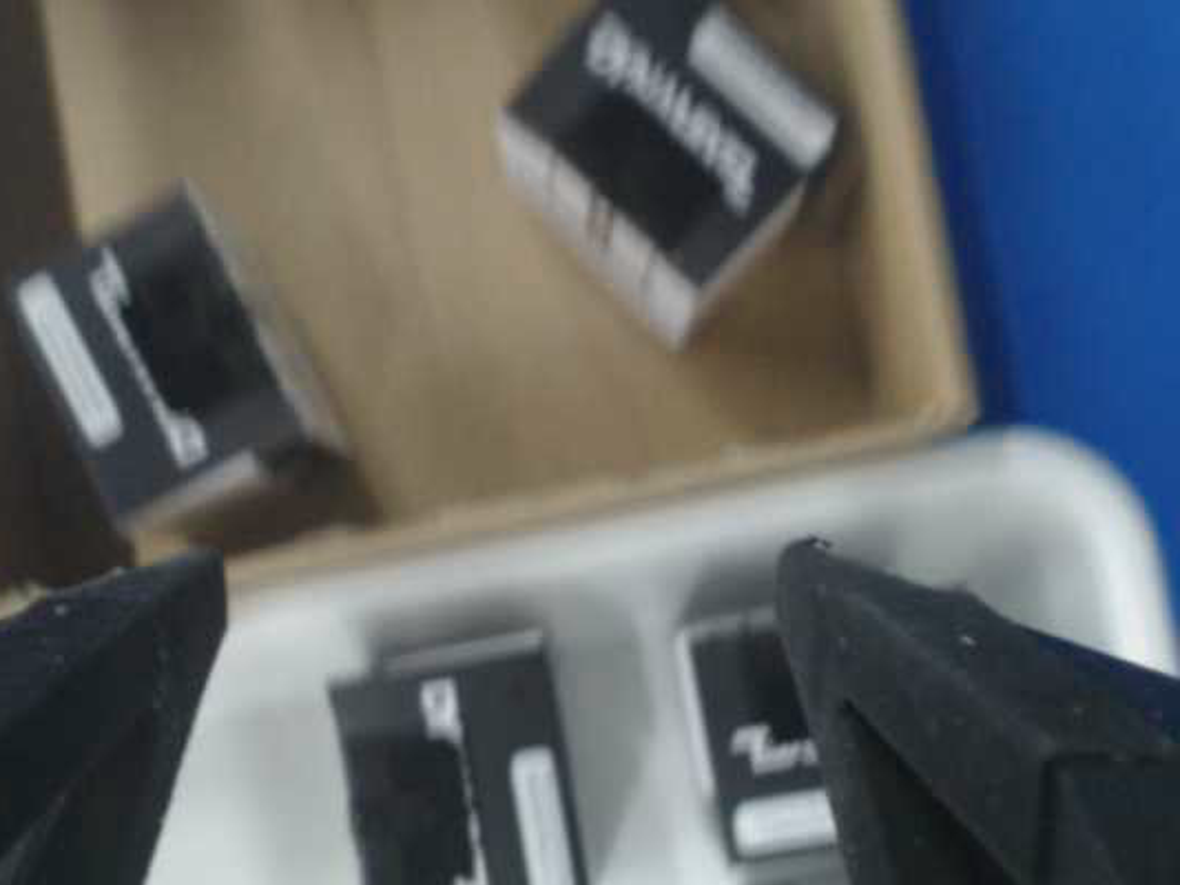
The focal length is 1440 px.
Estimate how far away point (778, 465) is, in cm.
28.9
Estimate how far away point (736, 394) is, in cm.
35.0
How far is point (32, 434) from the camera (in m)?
0.366
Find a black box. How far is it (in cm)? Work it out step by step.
Pixel: (450, 740)
Edge pixels: (350, 812), (569, 775)
Size in pixels = √((569 - 350)² + (812 - 775)²) = 222 px
Real size ≈ 4.6 cm
Distance = focal length · real size / size in pixels = 1440 · 4.6 / 222 = 29.8 cm
